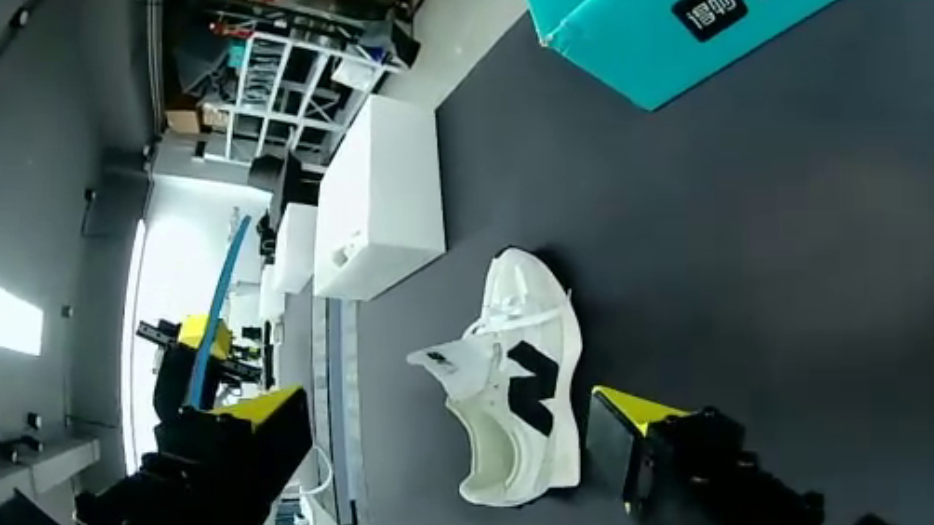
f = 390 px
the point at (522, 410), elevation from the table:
74 millimeters
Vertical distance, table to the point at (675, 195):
0 millimeters
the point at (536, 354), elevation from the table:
50 millimeters
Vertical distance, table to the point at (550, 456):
41 millimeters
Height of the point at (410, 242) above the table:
69 millimeters
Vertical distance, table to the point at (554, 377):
31 millimeters
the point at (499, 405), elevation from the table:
99 millimeters
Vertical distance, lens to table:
334 millimeters
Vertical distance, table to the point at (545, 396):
43 millimeters
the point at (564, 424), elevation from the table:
21 millimeters
